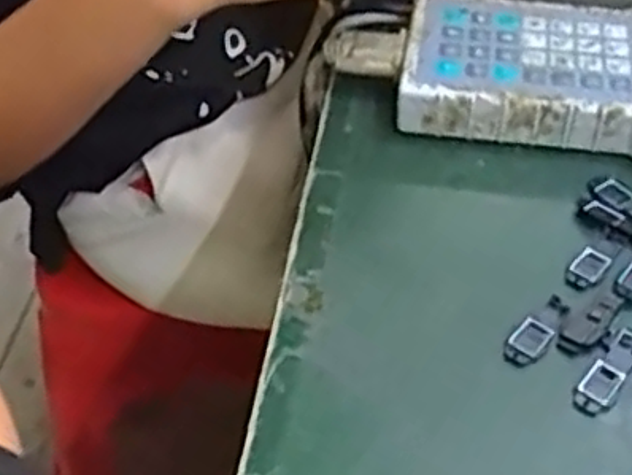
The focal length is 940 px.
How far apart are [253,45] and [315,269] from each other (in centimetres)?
29.6

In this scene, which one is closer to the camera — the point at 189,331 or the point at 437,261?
the point at 437,261

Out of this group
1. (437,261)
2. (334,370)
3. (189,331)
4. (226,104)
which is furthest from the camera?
(189,331)

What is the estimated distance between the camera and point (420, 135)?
0.475m

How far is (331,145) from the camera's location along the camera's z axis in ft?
1.576

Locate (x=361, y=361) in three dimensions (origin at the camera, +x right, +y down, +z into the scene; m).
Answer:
(0.019, 0.051, 0.384)

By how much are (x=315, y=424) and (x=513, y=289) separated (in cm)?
10.8

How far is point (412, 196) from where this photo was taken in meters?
0.452

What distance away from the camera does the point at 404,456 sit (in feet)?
1.151

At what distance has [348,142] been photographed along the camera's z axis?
0.482m

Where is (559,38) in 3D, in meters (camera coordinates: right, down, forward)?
(0.129, -0.105, 0.486)

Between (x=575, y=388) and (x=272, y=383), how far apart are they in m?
0.122

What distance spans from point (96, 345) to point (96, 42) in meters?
0.323

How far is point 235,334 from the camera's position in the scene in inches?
28.77

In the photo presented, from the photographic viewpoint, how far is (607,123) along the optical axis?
45.0 centimetres

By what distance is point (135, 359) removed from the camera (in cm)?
75.7

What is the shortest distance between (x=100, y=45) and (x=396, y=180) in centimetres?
17.2

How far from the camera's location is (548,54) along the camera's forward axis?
0.473 m

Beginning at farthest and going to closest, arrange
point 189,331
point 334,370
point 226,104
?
point 189,331 > point 226,104 > point 334,370

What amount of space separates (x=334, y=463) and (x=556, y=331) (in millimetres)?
110

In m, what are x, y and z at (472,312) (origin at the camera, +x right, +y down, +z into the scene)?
(0.068, 0.032, 0.398)

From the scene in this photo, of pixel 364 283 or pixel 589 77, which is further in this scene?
pixel 589 77

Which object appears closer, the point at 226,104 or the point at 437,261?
the point at 437,261
